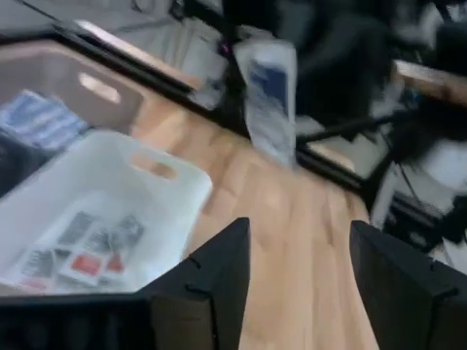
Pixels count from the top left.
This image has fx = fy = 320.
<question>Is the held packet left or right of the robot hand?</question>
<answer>left</answer>
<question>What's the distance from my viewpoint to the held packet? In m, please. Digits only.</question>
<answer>0.131</answer>
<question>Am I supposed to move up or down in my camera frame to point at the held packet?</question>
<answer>up</answer>
